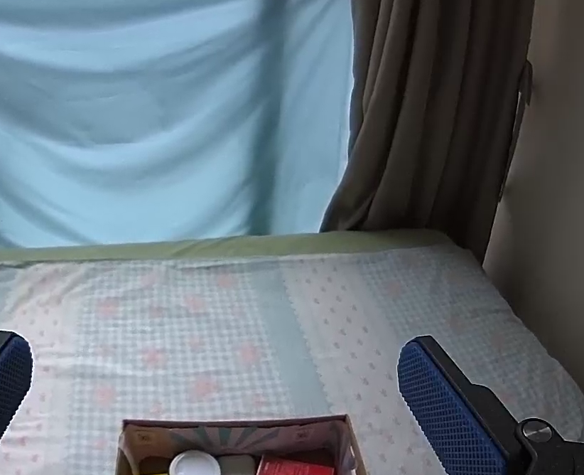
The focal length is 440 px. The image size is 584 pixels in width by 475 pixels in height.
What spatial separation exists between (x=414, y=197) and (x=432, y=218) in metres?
0.109

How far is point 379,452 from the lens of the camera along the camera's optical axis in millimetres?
632

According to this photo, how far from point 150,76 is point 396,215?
0.731 meters

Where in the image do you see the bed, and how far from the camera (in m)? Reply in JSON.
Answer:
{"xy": [146, 331], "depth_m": 0.776}

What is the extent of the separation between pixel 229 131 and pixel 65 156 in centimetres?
43.9

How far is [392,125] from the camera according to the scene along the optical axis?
98.9 centimetres

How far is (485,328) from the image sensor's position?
878 millimetres

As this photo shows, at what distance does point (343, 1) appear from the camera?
101.1 centimetres

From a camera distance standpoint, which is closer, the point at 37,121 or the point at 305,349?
the point at 305,349

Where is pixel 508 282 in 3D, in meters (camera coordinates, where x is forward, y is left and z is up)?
(1.155, -0.633, -0.134)

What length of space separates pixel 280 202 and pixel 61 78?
707 millimetres

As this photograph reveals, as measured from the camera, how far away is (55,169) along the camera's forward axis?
1.020m

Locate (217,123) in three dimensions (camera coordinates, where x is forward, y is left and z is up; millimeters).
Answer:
(1090, 188, 295)

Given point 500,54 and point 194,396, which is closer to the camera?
point 194,396

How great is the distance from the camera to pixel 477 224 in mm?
1189

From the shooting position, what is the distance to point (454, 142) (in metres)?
1.100

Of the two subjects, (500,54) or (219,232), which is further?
(219,232)

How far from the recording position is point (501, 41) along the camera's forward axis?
0.939 metres
